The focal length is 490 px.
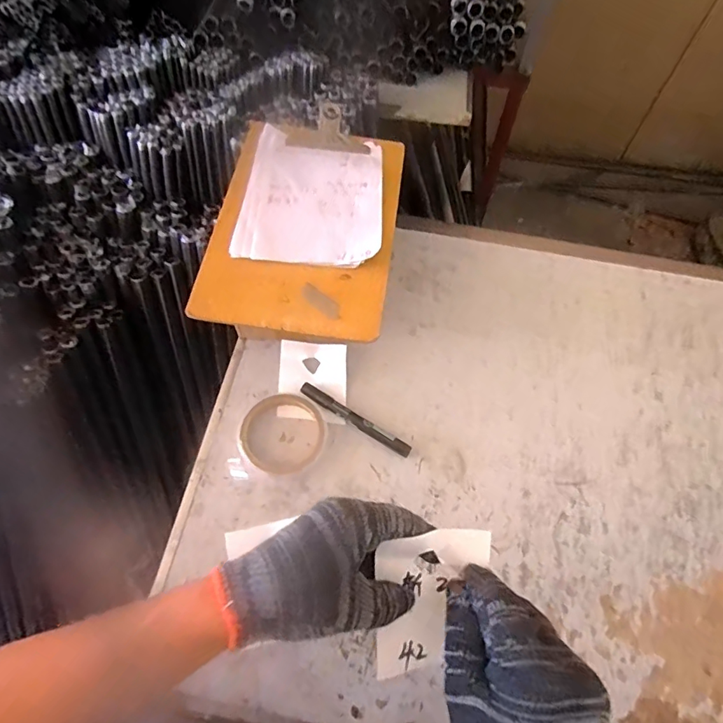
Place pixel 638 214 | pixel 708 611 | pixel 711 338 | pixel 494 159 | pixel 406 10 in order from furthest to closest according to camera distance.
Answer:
pixel 638 214 > pixel 494 159 > pixel 406 10 > pixel 711 338 > pixel 708 611

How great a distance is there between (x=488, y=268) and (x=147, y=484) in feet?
2.072

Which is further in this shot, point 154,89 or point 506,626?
point 154,89

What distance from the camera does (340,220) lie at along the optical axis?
0.536 m

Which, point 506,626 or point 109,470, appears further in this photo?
point 109,470

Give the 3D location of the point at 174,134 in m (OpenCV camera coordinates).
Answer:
(-0.286, -0.346, 0.749)

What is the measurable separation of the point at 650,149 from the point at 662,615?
71.91 inches

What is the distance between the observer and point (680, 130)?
5.610 ft

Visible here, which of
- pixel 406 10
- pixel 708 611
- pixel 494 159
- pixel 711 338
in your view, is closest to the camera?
pixel 708 611

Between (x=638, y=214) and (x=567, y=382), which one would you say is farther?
(x=638, y=214)

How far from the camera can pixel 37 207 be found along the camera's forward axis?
2.444 feet

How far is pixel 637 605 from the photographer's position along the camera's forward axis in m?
0.478

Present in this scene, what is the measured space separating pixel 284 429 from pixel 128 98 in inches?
23.23

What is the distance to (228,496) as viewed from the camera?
0.508 metres

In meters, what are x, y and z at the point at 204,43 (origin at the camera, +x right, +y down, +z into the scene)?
(-0.243, -0.493, 0.761)

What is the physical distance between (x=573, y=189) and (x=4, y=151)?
1.712 metres

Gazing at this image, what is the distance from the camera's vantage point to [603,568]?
493 millimetres

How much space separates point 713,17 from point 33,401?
1981mm

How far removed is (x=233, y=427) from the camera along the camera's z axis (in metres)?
0.538

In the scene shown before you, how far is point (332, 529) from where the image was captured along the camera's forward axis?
0.298 meters

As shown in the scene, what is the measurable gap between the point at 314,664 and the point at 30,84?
2.953ft

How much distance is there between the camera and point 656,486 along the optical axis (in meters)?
0.532

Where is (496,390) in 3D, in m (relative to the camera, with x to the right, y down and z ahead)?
(0.159, 0.034, 0.577)
